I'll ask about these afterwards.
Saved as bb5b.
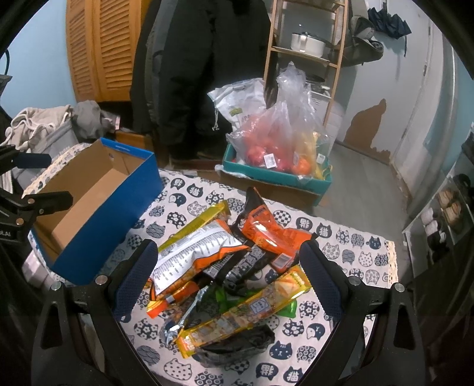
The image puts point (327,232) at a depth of fourteen inches.
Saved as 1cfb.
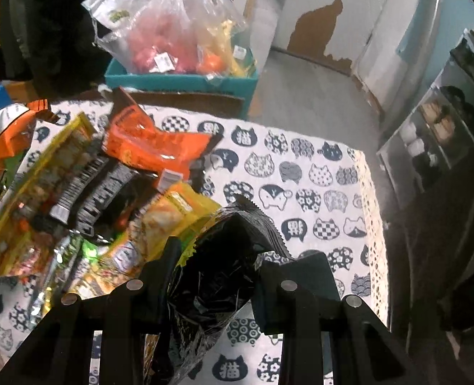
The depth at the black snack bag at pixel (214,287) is four inches.
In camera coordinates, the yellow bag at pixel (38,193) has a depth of seven inches.
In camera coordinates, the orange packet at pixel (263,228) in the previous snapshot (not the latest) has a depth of twelve inches.
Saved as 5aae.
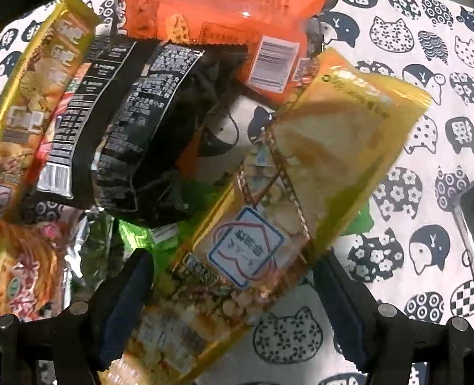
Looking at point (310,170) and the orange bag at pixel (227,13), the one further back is the orange bag at pixel (227,13).
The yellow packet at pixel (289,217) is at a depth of three inches.
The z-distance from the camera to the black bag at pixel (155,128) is four inches.
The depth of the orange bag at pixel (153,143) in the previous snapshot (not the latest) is nine inches.
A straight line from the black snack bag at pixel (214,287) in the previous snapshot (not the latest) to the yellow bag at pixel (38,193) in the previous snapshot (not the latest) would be nine inches long.
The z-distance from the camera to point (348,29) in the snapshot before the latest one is forty-four inches.
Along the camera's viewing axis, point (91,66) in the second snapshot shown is twenty-one inches out.
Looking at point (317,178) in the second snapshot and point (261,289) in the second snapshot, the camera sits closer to point (261,289) in the second snapshot.
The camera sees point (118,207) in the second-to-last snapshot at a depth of eight inches.
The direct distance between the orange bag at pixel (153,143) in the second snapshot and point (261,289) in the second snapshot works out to eight inches.
